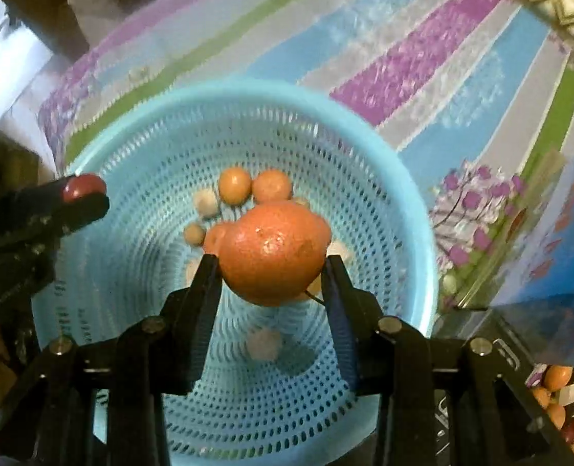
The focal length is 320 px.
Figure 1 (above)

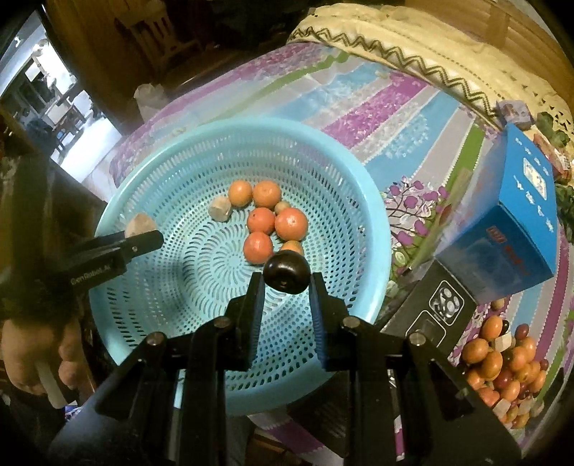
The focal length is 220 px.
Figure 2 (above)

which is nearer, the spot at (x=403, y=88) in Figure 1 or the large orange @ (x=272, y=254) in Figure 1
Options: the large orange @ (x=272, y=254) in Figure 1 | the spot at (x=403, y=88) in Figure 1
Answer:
the large orange @ (x=272, y=254) in Figure 1
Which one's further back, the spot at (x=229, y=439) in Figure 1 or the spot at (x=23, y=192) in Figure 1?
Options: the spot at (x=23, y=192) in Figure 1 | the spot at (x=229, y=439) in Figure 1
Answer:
the spot at (x=229, y=439) in Figure 1
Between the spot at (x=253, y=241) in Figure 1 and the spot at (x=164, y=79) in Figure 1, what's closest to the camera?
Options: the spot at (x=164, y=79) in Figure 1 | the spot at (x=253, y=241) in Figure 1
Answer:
the spot at (x=253, y=241) in Figure 1
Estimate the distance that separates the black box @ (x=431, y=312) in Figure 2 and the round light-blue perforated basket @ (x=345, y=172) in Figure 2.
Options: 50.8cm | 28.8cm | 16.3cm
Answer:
16.3cm
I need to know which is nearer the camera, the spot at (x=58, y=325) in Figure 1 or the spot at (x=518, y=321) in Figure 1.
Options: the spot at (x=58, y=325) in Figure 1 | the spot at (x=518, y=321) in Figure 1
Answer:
the spot at (x=518, y=321) in Figure 1
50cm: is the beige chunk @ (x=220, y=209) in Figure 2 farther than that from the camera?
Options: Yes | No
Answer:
No
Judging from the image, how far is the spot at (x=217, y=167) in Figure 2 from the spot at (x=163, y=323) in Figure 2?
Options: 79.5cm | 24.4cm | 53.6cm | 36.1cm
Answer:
24.4cm
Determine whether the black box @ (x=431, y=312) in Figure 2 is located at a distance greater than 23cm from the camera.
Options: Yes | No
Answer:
No
